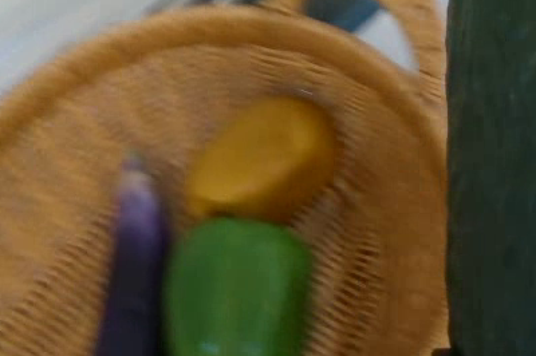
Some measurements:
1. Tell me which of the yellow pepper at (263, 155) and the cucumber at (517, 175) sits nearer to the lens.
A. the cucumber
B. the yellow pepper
A
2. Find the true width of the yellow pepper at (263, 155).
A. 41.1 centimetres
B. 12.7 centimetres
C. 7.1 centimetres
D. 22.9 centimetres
C
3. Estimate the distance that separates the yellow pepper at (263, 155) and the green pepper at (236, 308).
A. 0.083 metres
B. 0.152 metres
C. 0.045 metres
A
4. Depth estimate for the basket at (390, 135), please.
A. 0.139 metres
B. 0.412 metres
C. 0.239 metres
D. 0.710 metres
B
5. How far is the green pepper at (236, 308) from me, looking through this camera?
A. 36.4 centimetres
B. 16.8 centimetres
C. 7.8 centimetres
A
